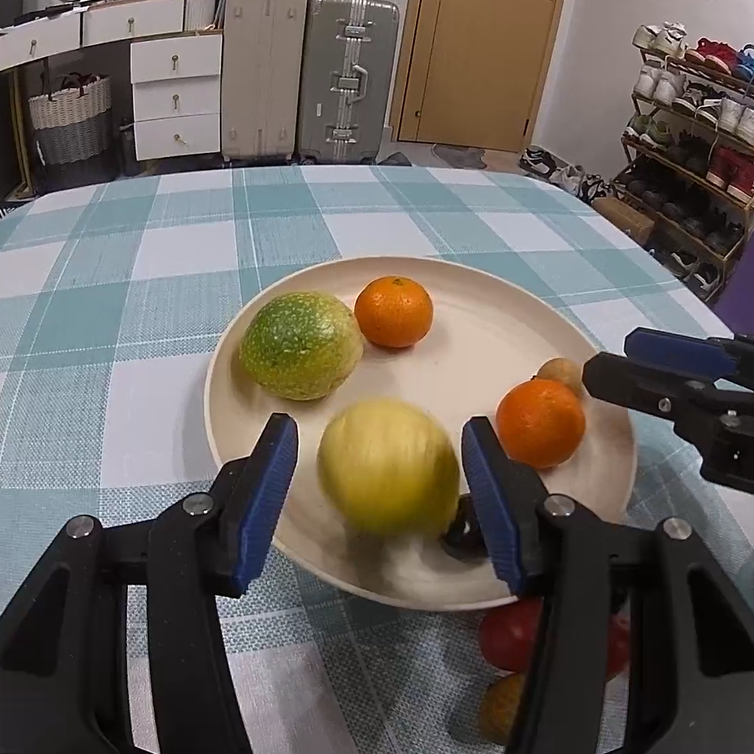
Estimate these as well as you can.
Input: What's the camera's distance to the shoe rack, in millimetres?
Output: Around 1151 millimetres
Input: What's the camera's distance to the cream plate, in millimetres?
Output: Around 272 millimetres
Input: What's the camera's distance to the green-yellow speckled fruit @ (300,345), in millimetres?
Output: Around 182 millimetres
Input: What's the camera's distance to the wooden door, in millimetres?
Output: Around 1853 millimetres
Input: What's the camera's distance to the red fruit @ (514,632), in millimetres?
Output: Around 108 millimetres
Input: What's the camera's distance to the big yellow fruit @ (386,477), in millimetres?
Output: Around 121 millimetres
